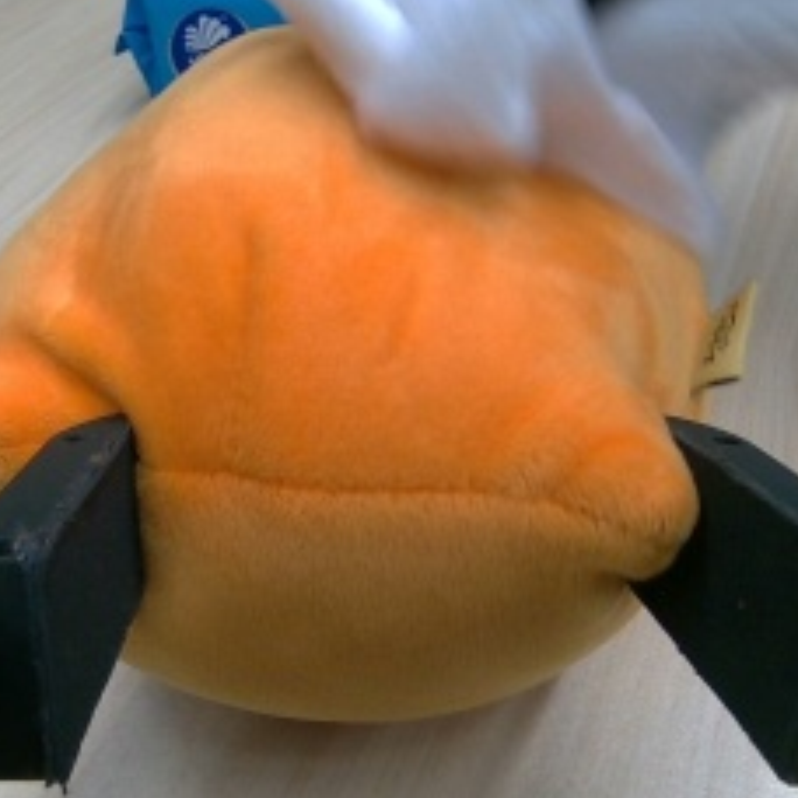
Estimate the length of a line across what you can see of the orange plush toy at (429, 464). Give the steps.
Actual size: about 8.4 cm
Edges: (62, 191), (629, 613)
Size in the image = sqrt((629 - 62)^2 + (613 - 191)^2) = 707 px
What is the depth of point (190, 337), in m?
0.081
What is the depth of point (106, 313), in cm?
8.5
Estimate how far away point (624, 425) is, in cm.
7.7
